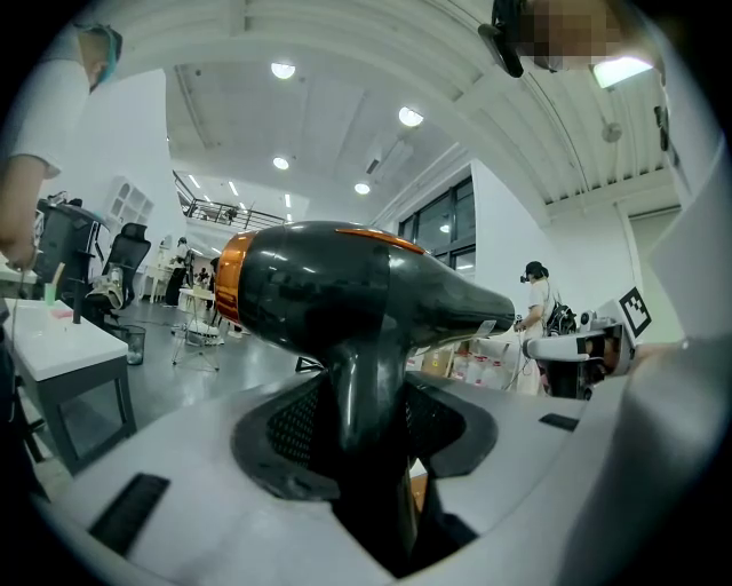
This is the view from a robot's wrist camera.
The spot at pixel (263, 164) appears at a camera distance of 5.2 metres.
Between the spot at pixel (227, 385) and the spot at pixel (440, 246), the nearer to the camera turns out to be the spot at pixel (227, 385).
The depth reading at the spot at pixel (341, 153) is 5.0 metres.
